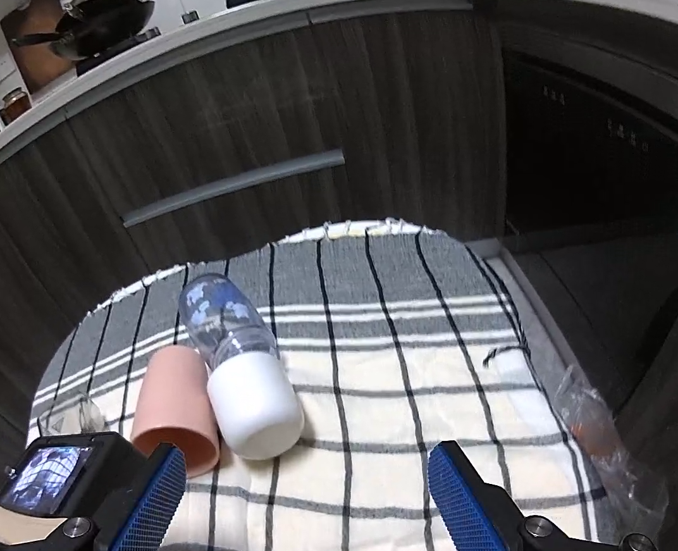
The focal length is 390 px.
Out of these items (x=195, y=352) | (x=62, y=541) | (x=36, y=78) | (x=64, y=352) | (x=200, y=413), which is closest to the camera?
(x=62, y=541)

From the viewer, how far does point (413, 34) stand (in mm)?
727

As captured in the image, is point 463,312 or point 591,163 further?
point 591,163

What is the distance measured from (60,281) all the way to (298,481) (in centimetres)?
110.0

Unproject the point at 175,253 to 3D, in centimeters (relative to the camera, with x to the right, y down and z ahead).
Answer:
(-44.0, -7.1, 99.8)

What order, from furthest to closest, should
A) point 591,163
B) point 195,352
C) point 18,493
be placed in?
point 591,163
point 195,352
point 18,493

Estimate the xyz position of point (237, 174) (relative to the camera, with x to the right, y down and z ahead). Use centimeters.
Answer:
(-23.6, -24.9, 89.5)

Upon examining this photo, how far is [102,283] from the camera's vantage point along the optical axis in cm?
101.4

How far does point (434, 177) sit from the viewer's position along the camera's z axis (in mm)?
953

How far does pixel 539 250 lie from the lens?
2.784ft

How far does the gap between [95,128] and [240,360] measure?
2.613 ft

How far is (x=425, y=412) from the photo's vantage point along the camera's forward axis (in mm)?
296

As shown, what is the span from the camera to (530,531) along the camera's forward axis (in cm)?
6.4

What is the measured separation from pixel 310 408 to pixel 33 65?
1602 millimetres

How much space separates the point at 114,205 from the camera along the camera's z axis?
34.68 inches

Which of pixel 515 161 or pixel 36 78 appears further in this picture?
pixel 36 78

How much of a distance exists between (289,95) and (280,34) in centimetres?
14.5

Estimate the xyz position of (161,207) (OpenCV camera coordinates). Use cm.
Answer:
(-44.1, -18.7, 90.9)

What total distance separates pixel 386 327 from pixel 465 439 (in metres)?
0.139

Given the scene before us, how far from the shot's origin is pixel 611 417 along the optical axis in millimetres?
569

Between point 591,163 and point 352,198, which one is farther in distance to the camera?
point 352,198

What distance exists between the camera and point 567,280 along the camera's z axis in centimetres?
74.2

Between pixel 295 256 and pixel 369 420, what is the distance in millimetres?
254
